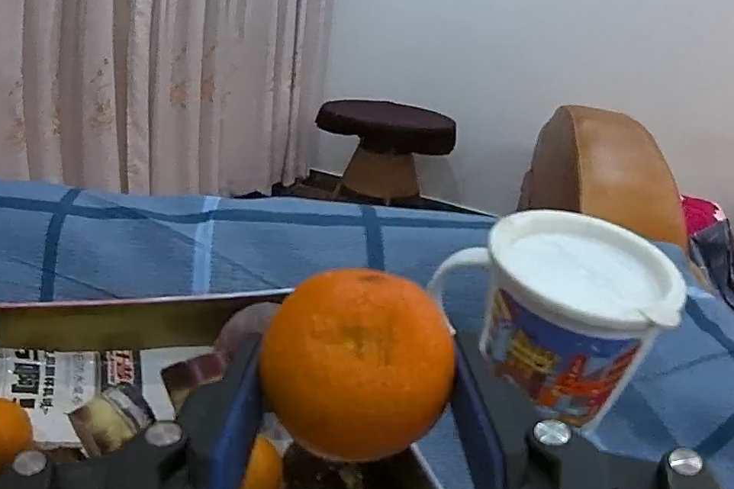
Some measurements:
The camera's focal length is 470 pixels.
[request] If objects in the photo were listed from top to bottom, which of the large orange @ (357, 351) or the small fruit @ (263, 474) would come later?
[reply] The small fruit.
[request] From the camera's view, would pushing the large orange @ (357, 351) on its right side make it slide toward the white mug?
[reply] No.
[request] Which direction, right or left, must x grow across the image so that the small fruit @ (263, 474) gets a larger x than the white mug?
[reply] Left.
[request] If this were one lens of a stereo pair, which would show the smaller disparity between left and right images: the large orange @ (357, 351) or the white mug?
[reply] The white mug.
